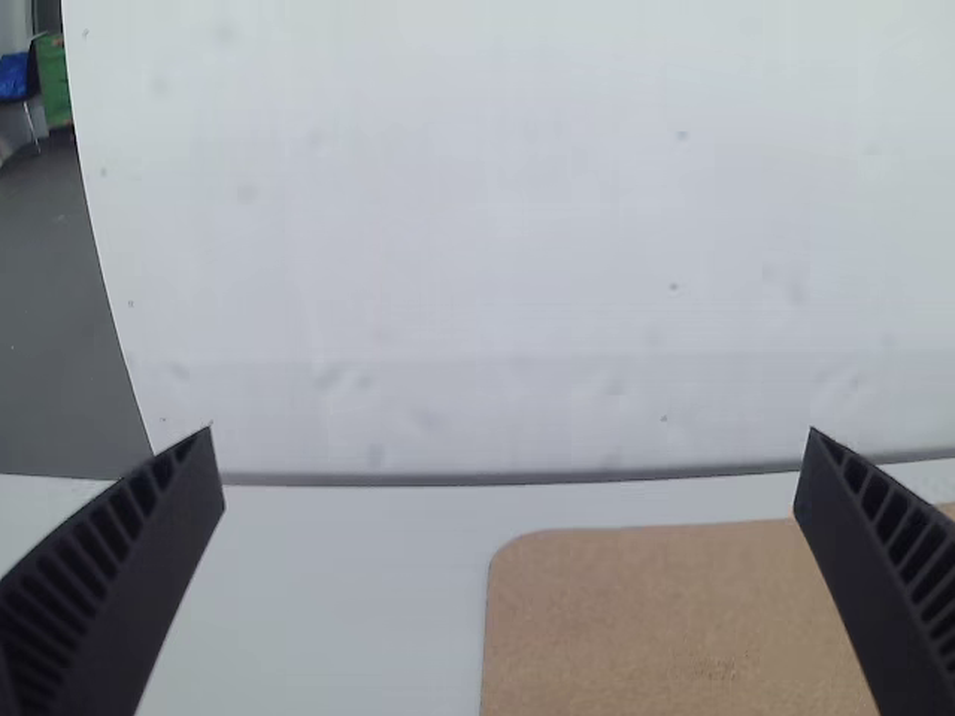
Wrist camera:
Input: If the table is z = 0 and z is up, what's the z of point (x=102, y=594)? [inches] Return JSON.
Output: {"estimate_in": 12}
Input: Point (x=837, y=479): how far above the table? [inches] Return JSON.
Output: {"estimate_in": 11}
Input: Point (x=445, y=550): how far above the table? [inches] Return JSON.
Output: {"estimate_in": 0}
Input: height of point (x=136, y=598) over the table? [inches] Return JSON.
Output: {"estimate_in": 12}
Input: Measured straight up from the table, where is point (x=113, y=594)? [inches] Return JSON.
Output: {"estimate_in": 12}
